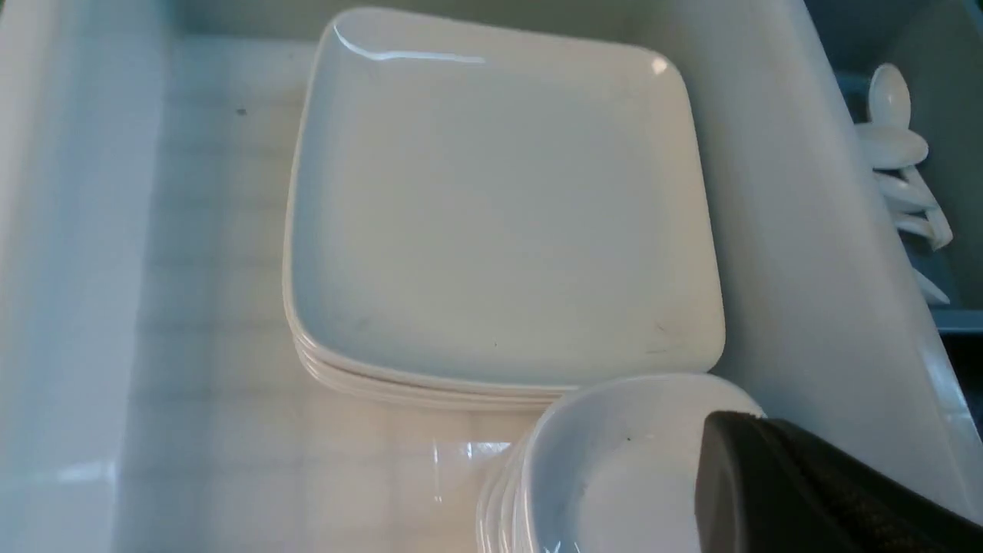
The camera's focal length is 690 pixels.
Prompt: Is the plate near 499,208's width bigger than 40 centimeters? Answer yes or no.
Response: no

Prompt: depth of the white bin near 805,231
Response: Somewhere near 37.0 centimeters.

